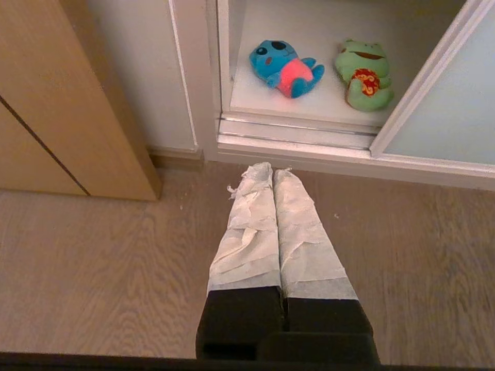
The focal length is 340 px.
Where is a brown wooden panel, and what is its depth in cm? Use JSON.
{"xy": [10, 97], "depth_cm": 45.7}
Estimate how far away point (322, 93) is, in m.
0.846
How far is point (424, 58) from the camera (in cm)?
90.4
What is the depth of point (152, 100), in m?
0.635
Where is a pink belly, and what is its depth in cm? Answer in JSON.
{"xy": [286, 68], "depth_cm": 78.1}
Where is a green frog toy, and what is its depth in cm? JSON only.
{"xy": [363, 74], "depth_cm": 78.3}
